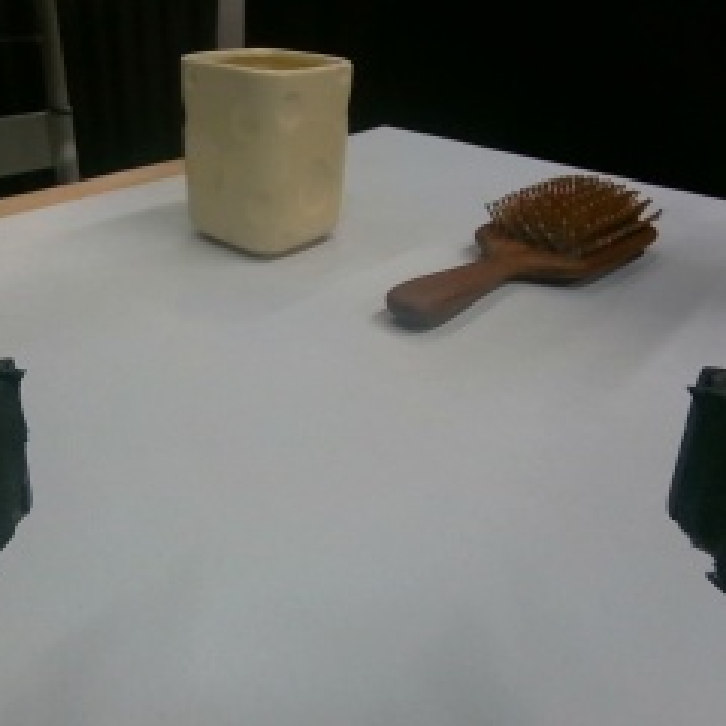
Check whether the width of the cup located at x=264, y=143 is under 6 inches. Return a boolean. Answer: true
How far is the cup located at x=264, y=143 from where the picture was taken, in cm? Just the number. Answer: 36.8
